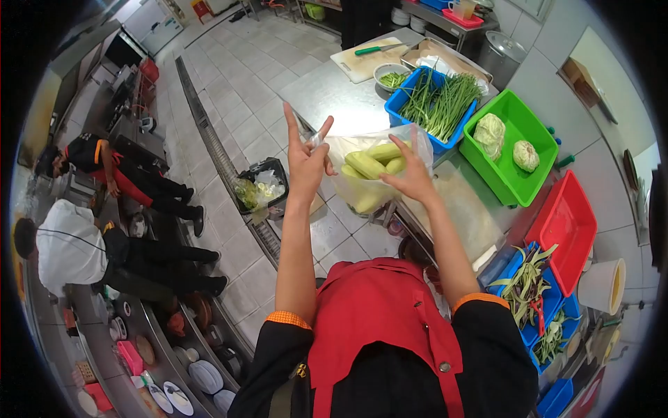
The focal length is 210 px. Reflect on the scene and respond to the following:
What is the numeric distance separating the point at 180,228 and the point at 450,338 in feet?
6.893

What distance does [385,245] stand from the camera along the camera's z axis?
142.9 centimetres

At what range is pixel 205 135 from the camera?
1.927m

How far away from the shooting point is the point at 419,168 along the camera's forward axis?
42.5 cm

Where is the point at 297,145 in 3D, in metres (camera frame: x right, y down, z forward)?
(-0.066, -0.114, 0.324)

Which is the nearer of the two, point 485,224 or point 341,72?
point 485,224

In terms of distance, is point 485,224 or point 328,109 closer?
point 485,224

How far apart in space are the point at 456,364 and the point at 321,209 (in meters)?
1.439

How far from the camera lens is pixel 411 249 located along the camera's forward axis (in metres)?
1.275

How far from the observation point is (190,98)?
6.720 ft

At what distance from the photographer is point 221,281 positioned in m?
1.527

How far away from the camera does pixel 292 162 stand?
1.075 ft

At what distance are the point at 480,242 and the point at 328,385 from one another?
61.7cm

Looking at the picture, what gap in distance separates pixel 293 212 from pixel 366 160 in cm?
26.6

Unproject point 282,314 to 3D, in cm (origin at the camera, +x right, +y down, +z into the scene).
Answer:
(-10.2, 17.6, 34.9)

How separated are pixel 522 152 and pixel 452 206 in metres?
0.379

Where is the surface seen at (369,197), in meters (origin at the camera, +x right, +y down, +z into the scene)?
(0.075, -0.049, 0.521)

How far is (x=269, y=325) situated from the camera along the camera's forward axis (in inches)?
13.19

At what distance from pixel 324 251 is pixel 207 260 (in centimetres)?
106.0

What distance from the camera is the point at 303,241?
1.177 ft
